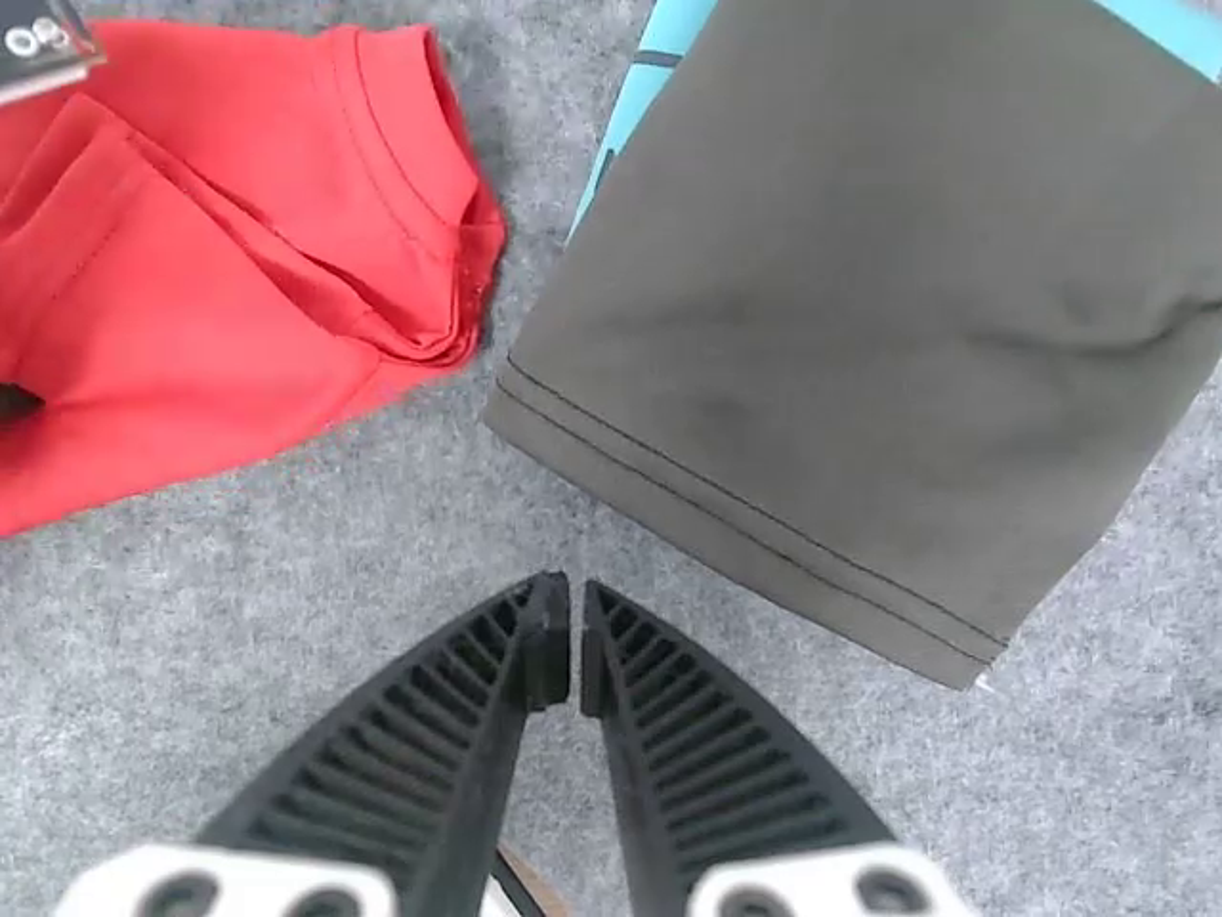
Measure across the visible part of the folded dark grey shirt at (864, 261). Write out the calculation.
True size ≈ 15.6 cm
Edge pixels: (639, 124), (1161, 442)
Apparent size = sqrt((1161 - 639)^2 + (442 - 124)^2) = 611 px
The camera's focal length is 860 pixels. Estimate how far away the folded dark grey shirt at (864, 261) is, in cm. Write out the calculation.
Depth = focal length * true size / apparent size = 860 * 15.6 / 611 = 22.0 cm
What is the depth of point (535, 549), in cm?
26.7
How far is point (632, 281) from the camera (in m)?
0.219
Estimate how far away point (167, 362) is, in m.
0.228
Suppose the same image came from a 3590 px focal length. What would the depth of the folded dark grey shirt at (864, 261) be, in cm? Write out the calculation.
Depth = focal length * true size / apparent size = 3590 * 15.6 / 611 = 91.7 cm
